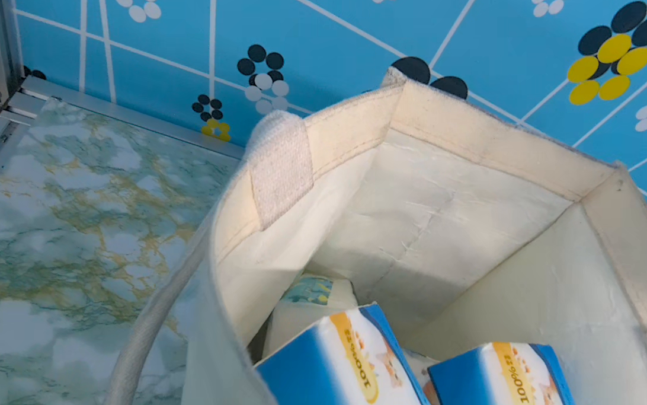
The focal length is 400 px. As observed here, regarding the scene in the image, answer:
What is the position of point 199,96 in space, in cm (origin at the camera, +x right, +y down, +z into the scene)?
(-15.5, -12.3, 50.1)

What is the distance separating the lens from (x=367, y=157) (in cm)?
22.6

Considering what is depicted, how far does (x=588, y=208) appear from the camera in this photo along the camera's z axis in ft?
0.80

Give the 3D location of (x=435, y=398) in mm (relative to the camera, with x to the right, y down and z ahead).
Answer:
(61, 100, 213)

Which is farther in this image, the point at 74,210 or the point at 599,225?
the point at 74,210

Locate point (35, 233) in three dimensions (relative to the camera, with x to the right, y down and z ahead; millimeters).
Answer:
(-258, 27, 351)

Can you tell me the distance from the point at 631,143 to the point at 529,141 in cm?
46.4

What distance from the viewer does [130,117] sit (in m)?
0.47

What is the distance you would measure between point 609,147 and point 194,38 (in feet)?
1.87

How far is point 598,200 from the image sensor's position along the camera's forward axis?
0.787 ft

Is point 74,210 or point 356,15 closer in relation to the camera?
point 74,210

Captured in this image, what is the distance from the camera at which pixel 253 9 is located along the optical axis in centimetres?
42.5

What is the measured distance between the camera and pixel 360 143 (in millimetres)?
211

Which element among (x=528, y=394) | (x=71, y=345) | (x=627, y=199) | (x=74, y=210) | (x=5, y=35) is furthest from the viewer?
(x=5, y=35)

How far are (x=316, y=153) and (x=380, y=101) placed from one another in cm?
4.5

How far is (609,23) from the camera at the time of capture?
0.44 meters

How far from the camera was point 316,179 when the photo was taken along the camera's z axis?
0.634ft

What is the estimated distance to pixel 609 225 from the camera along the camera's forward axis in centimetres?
23.4

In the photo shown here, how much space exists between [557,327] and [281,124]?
211mm

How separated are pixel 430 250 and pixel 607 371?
12.3 centimetres

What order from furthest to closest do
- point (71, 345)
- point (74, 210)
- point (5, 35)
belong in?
point (5, 35) > point (74, 210) > point (71, 345)

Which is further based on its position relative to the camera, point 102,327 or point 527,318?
point 102,327

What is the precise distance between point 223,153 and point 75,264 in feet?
0.69
